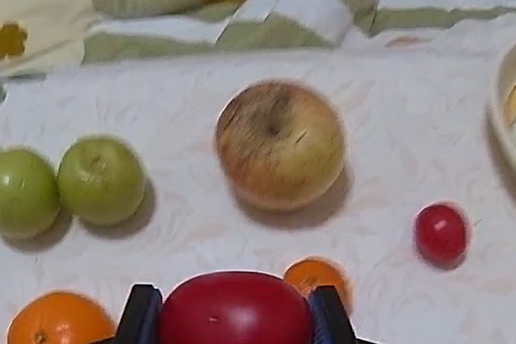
With fake shallow focus locked on the nearest part of the scene, which of the red oval fruit near (233, 336) or the small red fruit near (440, 233) would look softer?
the small red fruit
If this photo were rotated 90 degrees counterclockwise, would the small red fruit near (440, 233) end up below or above the red oval fruit near (233, 336)?
above
Rebuilding this photo as paper cutout layers, should the red oval fruit near (233, 336) be placed behind the small red fruit near (440, 233)?
no
